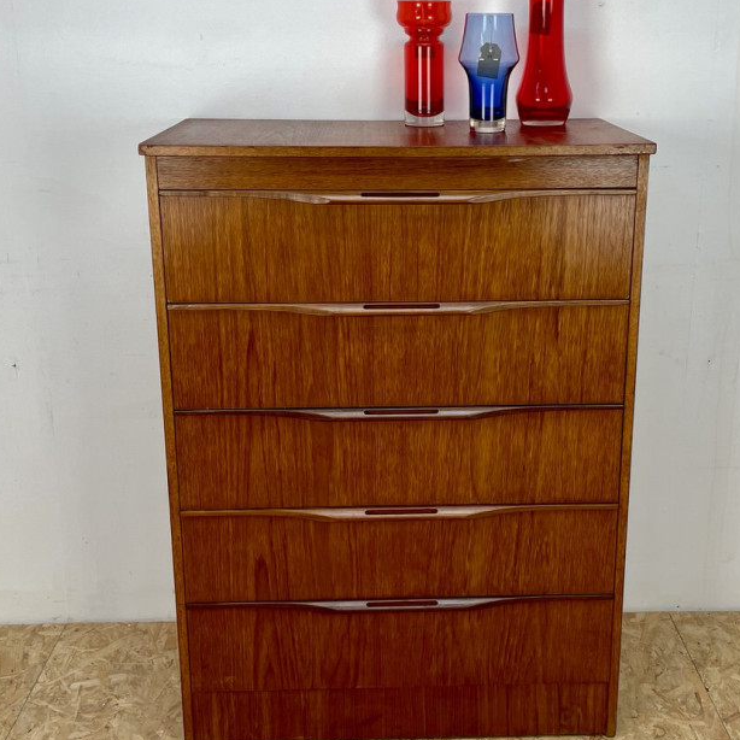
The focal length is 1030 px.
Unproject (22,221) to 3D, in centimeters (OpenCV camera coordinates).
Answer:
(-78, -33, 232)

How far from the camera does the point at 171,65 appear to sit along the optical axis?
223cm

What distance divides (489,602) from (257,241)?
834mm

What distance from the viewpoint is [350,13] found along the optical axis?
2.20m

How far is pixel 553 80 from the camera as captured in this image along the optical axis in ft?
6.66

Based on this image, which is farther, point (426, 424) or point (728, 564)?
point (728, 564)

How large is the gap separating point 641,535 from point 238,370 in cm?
119

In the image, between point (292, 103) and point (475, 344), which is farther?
point (292, 103)

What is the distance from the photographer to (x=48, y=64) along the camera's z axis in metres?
2.23

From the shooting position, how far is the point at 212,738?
6.92 ft

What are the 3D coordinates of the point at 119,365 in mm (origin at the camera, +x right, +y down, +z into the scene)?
(-580, -10, 2414)

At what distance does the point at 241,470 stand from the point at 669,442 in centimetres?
109

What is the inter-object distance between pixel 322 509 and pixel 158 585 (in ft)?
2.50

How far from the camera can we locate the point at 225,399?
6.27 ft

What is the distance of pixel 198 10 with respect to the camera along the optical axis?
2.20 metres

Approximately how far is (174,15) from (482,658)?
149cm

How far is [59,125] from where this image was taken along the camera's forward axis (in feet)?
7.42

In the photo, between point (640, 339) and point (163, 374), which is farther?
point (640, 339)

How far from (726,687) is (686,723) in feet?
0.58

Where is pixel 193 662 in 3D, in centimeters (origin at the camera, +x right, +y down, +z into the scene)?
(-35, 58, 206)

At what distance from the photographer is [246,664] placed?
2062mm
